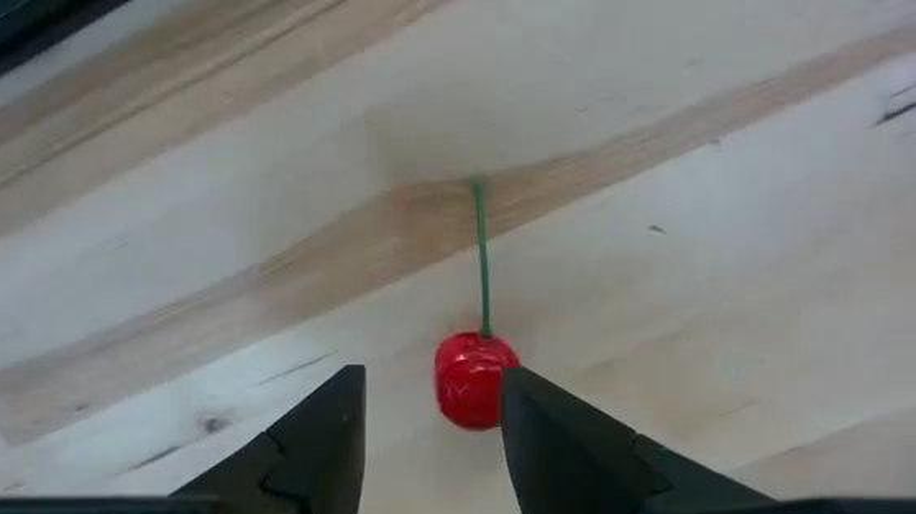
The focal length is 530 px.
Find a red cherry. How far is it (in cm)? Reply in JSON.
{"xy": [471, 381], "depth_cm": 13.1}
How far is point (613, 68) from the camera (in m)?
0.133
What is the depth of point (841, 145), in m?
0.132
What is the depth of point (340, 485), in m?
0.076
